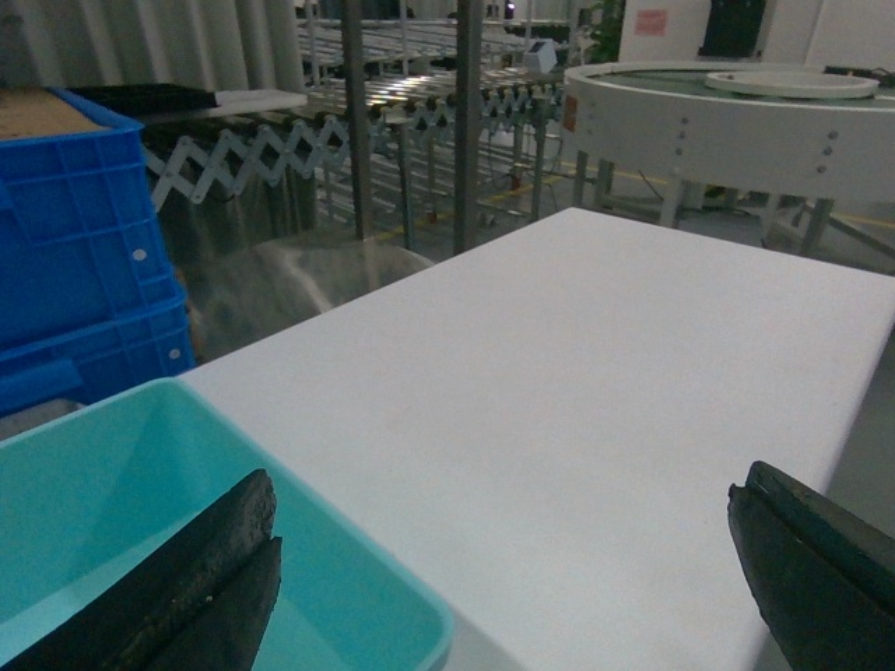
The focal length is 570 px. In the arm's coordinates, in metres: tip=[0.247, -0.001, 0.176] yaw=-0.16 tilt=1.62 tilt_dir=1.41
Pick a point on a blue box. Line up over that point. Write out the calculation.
Blue box: pixel (119, 477)
Where the gripper would land: below the image
Gap right in the image: about -0.212 m
Gap up in the image: about 0.193 m
Image right, in the arm's axes = (cos(yaw), sin(yaw)) = (cos(-0.16), sin(-0.16)) = (0.987, -0.159)
Image up, in the arm's axes = (-sin(yaw), cos(yaw)) = (0.159, 0.987)
Move = gap right * image right + gap up * image up = -0.212 * (0.987, -0.159) + 0.193 * (0.159, 0.987) = (-0.179, 0.224) m
New position = tip + move = (0.247, -0.001) + (-0.179, 0.224) = (0.068, 0.223) m
Distance to move = sqrt((-0.179)^2 + 0.224^2) = 0.287 m
Lined up before moving (within 0.02 m)? 0.287 >= 0.02, so no
